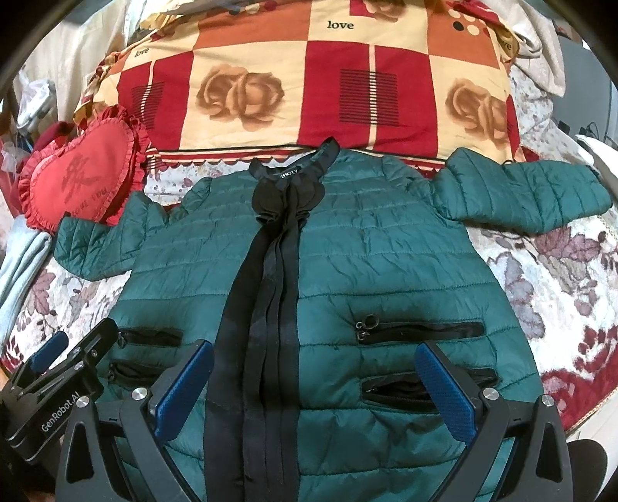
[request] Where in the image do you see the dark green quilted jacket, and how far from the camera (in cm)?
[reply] x=378, y=263, 21.1 cm
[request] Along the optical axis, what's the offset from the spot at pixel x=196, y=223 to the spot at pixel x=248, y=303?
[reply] -13.5 cm
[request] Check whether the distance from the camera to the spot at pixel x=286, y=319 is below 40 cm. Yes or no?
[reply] yes
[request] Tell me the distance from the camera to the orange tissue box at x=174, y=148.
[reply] The camera can't see the orange tissue box from here.
